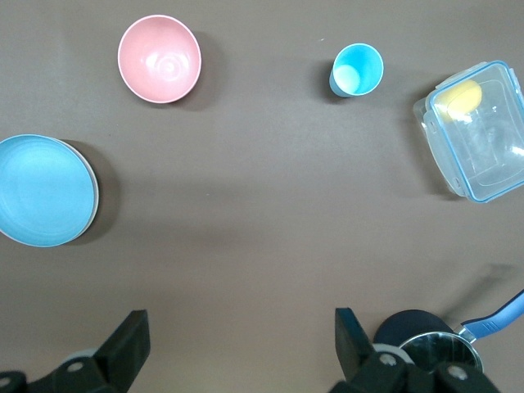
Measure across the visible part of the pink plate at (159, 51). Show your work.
Physical size ≈ 13.3 cm
Edge pixels: (118, 58), (201, 58)
Size in pixels = 201 − 118 = 83 px
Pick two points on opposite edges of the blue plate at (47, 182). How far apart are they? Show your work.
Physical size ≈ 19.6 cm
Edge pixels: (49, 137), (49, 246)
Size in pixels = 246 − 137 = 109 px
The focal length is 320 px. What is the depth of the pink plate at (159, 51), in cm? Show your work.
Distance = focal length × physical size ÷ size in pixels = 320 × 13.3 ÷ 83 = 51.3 cm
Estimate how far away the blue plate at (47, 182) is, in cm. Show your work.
Distance = focal length × physical size ÷ size in pixels = 320 × 19.6 ÷ 109 = 57.5 cm
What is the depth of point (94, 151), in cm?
58.0
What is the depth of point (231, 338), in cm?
63.3
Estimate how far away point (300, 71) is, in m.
0.556
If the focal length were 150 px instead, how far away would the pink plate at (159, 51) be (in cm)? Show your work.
Distance = focal length × physical size ÷ size in pixels = 150 × 13.3 ÷ 83 = 24.0 cm
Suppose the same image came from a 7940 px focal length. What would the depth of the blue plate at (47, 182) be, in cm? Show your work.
Distance = focal length × physical size ÷ size in pixels = 7940 × 19.6 ÷ 109 = 1427.7 cm
